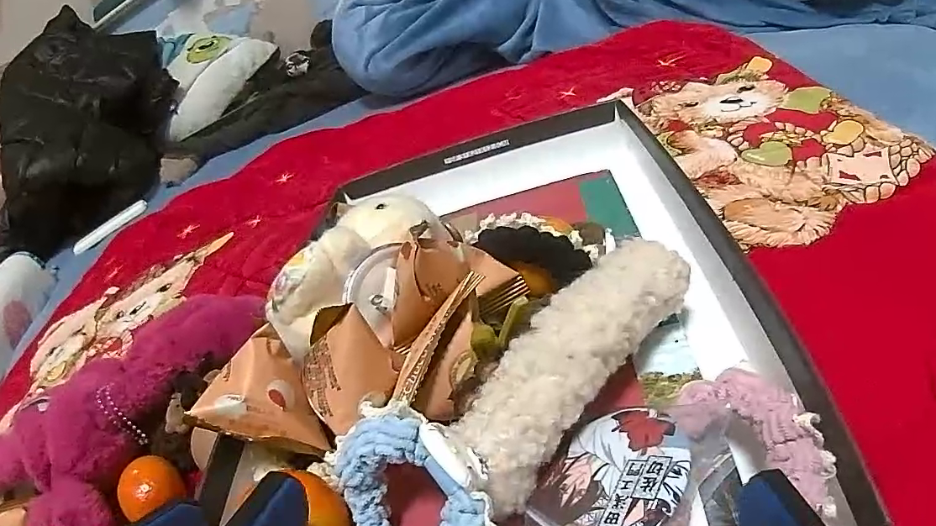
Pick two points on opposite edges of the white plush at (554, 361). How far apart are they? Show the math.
Real span ≈ 3.1 cm
Endpoints: (520, 334), (597, 394)
Span in the image = sqrt((597 - 520)^2 + (394 - 334)^2) = 98 px
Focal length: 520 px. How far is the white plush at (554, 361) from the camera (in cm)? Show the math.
Distance from the camera = focal length * real span / span in the image = 520 * 3.1 / 98 = 16.4 cm
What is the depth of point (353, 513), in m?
0.158
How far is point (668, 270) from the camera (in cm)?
18.3
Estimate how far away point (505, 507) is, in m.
0.141
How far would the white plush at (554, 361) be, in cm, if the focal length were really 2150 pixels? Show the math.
Distance from the camera = focal length * real span / span in the image = 2150 * 3.1 / 98 = 68.0 cm
